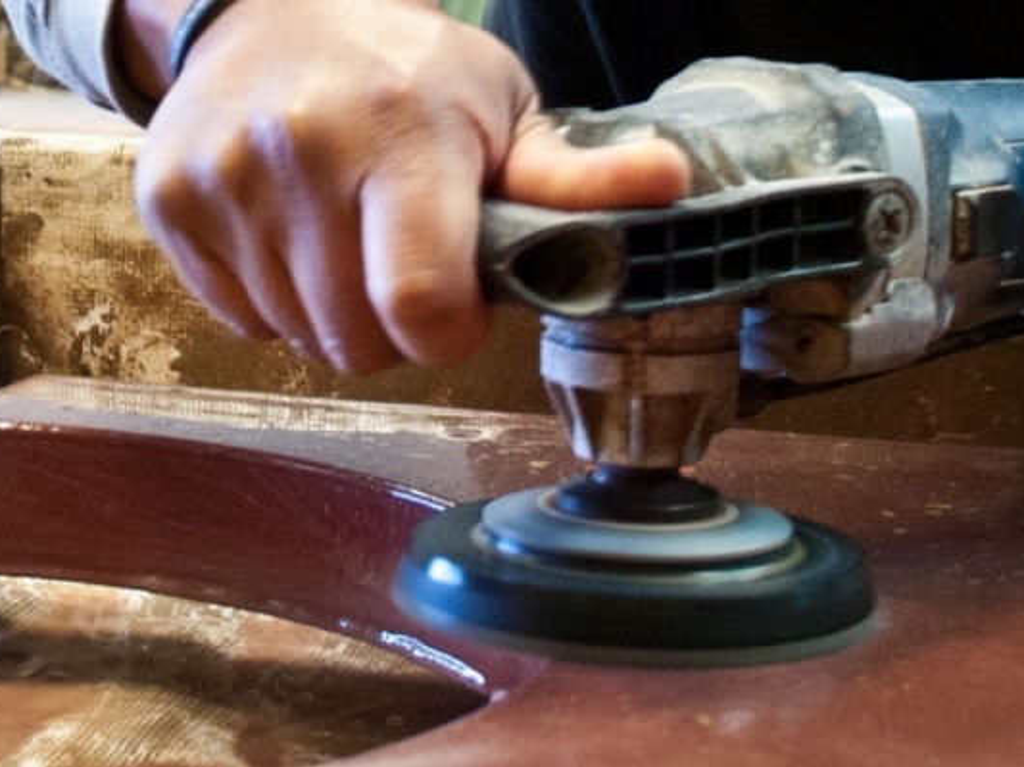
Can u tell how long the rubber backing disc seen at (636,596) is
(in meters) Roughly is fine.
0.17

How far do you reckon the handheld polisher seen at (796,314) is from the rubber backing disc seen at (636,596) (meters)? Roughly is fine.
0.12

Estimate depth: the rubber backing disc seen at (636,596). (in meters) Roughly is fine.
0.94

